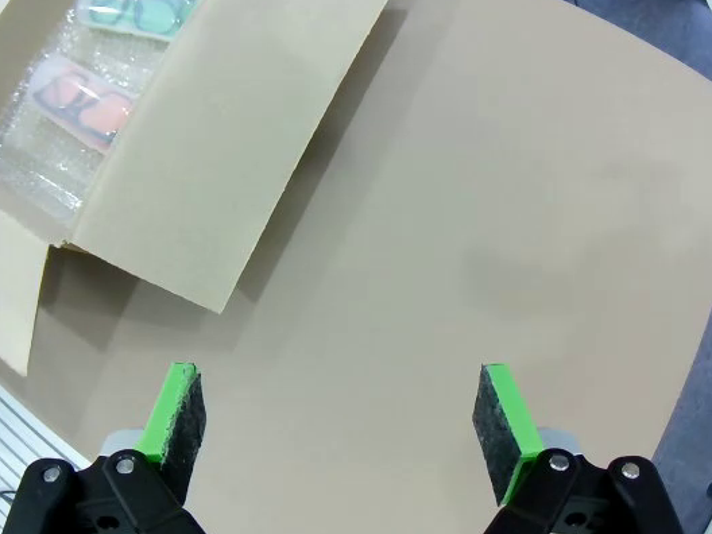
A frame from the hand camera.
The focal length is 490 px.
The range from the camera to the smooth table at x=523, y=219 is 0.380 m.
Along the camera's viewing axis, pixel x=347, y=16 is 0.359 m out.
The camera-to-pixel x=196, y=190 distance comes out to 0.335 m.
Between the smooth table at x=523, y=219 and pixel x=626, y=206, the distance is 0.096 m.
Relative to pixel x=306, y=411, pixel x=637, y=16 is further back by 0.899 m.
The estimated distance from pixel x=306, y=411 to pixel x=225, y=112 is 0.241 m.
